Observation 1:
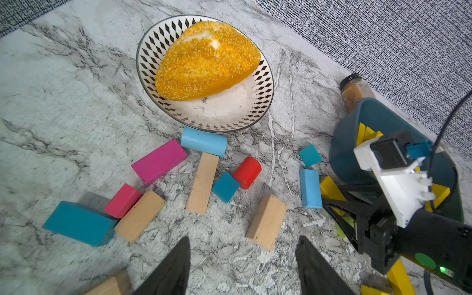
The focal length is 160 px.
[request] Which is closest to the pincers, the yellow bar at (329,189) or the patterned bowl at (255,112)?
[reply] The patterned bowl
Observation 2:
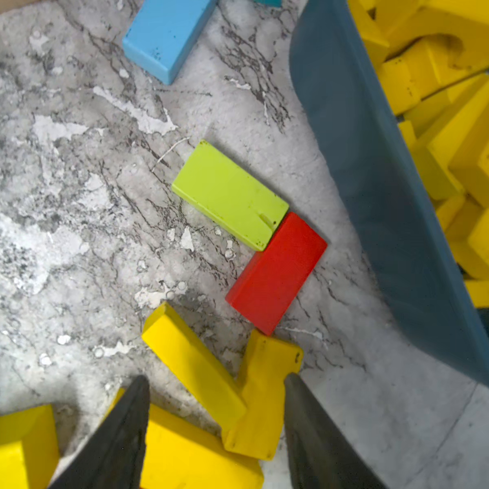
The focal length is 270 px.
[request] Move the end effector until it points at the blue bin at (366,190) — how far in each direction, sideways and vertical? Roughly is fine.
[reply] Right 75 mm; up 45 mm
